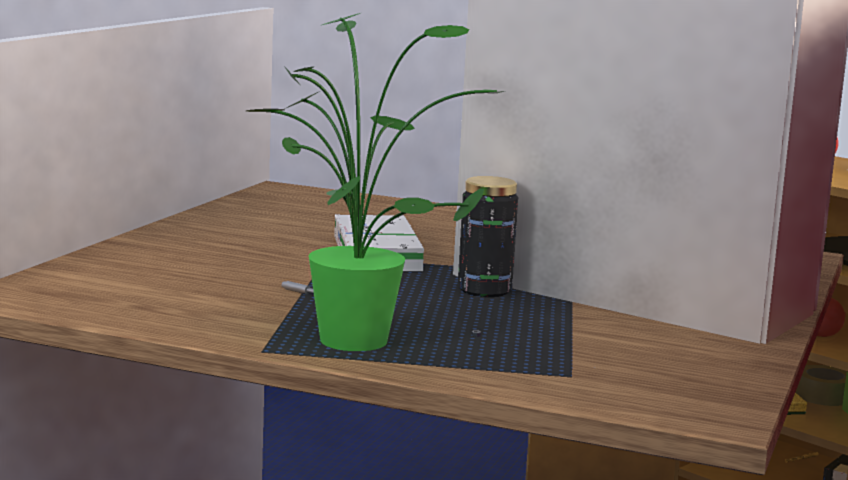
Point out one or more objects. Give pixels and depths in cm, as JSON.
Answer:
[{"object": "plug", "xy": [297, 287], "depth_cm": 184.6}]

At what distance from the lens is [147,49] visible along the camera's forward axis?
6.933 feet

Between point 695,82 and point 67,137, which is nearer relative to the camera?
point 695,82

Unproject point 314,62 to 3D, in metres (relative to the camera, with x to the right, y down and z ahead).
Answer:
(-0.385, -0.624, 5.018)

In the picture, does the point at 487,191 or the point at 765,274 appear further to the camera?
the point at 487,191

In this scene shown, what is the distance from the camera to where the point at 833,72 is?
5.803ft

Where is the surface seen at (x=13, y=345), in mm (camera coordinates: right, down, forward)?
(-545, 140, 1895)

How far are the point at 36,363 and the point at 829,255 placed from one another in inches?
46.85

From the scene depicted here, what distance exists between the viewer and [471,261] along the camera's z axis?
1.864 metres

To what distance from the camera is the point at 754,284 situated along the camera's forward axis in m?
1.726

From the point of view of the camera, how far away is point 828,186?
1.840 m

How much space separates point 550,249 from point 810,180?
1.124 feet

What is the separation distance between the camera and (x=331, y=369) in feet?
5.134

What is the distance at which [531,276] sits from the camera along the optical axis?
1903 millimetres

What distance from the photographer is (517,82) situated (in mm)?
1865

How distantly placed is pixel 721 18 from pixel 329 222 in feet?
2.578

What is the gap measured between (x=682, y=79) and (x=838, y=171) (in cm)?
114.4

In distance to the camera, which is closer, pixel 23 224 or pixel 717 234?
pixel 717 234
